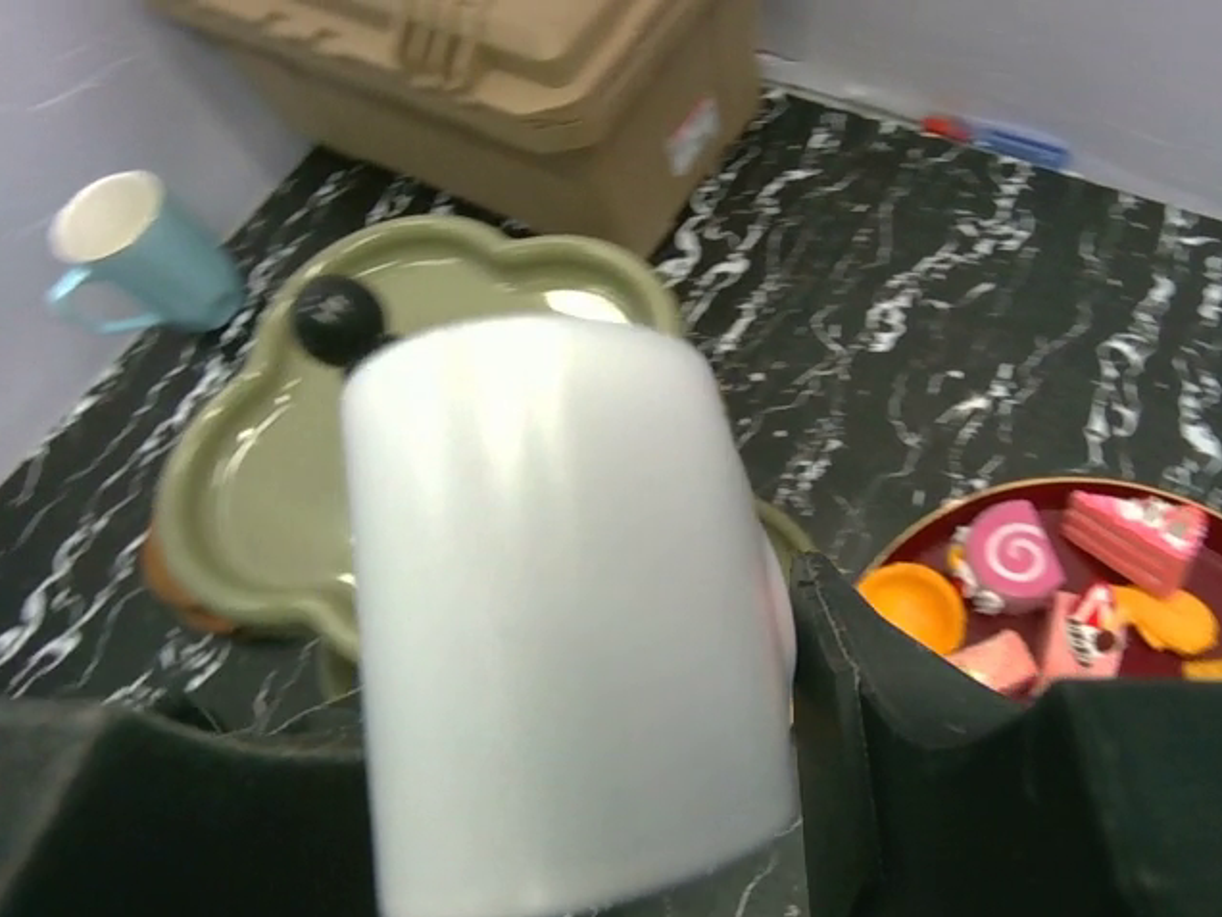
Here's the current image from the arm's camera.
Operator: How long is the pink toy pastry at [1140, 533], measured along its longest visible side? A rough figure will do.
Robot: 3 inches
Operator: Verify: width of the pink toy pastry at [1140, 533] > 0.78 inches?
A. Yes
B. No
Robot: A. Yes
